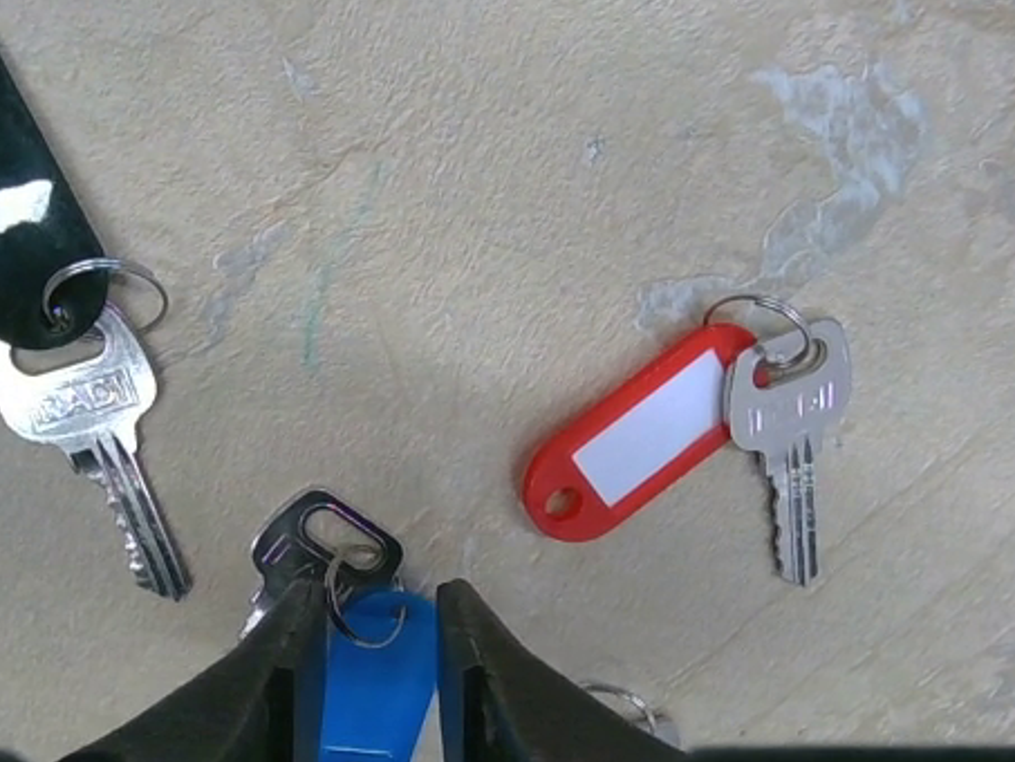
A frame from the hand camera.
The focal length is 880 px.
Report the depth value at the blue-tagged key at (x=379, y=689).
6.5 inches
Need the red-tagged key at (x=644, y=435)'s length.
1.6 inches
